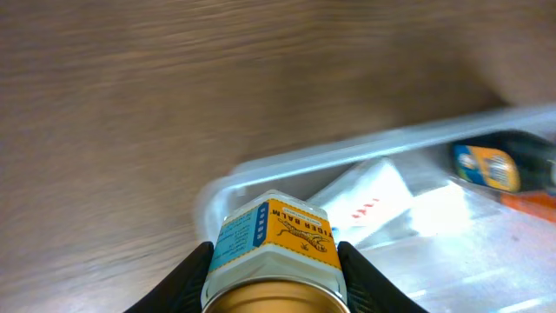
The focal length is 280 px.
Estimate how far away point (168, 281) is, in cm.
6.8
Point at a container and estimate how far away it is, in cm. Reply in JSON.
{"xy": [274, 243], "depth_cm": 7.6}
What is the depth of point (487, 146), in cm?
22.3
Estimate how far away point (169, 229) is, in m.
0.253
